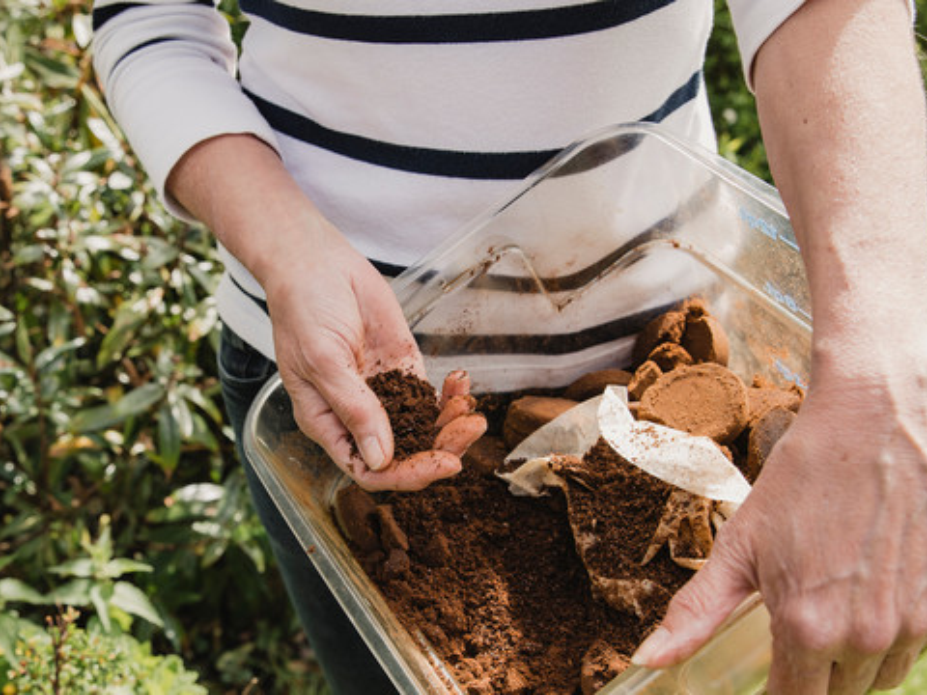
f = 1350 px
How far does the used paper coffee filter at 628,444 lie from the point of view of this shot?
roughly 66.4 cm
